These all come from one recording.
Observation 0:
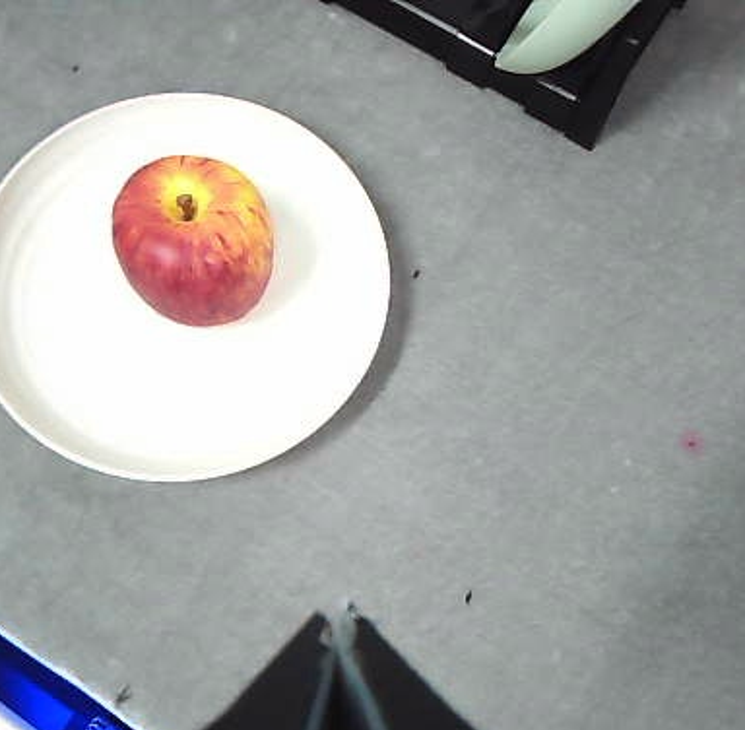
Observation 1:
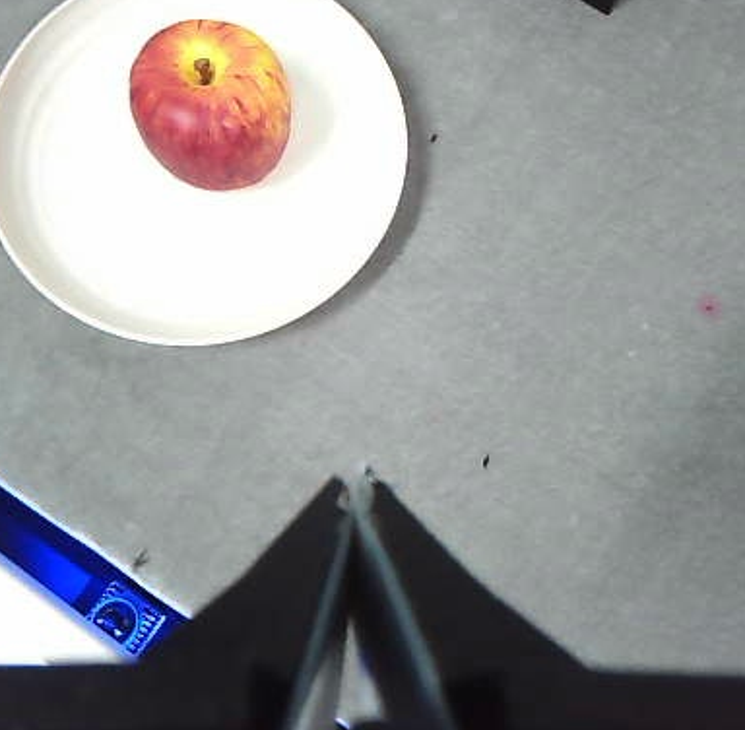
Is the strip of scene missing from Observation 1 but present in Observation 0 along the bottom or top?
Top.

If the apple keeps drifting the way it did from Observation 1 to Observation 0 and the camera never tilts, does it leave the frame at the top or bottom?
Bottom.

